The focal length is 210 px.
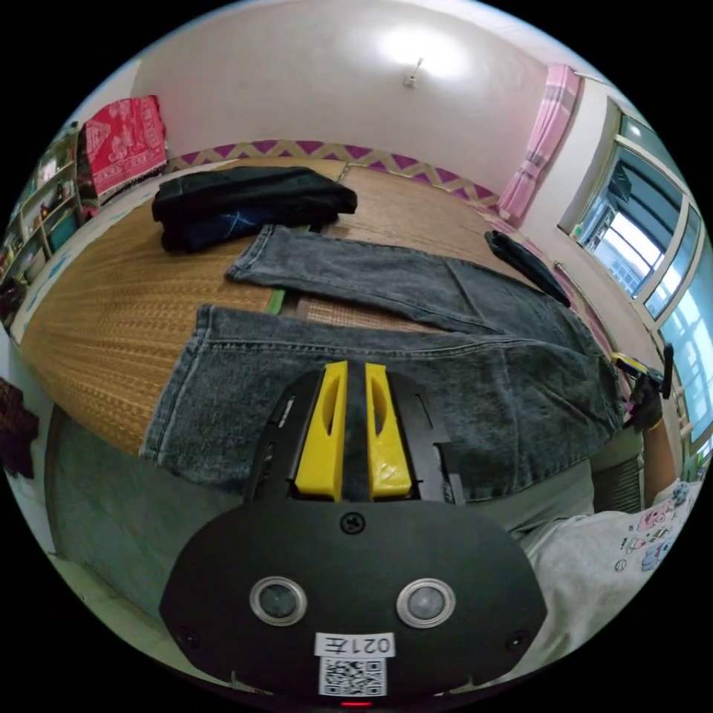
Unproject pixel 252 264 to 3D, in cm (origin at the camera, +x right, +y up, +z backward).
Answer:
(-15.6, 13.9, -25.3)

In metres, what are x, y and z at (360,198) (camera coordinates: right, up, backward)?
(-0.005, 0.600, -0.624)

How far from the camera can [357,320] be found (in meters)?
0.248

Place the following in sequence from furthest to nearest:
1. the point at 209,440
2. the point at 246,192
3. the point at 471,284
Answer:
1. the point at 471,284
2. the point at 246,192
3. the point at 209,440

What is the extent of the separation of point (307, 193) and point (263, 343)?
1.120ft

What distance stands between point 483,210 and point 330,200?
1.781m

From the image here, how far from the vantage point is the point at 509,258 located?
559 mm

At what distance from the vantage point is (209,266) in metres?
0.245

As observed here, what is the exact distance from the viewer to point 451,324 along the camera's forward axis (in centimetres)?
28.5

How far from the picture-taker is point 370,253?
13.77 inches

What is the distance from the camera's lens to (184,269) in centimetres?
23.1

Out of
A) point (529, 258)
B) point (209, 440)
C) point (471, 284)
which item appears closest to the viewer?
point (209, 440)

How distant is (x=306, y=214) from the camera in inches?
13.58

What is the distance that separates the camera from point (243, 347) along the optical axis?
17.4 centimetres

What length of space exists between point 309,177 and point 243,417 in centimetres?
49.0

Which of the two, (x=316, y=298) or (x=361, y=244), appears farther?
(x=361, y=244)

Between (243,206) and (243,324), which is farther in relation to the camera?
(243,206)

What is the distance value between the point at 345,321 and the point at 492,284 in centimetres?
37.8

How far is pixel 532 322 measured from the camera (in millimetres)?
368

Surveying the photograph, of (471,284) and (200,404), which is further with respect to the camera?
(471,284)

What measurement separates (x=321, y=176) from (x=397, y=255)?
272 mm

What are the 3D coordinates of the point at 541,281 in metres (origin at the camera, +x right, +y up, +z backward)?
(0.636, 0.288, -0.540)

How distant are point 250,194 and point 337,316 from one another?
283 millimetres
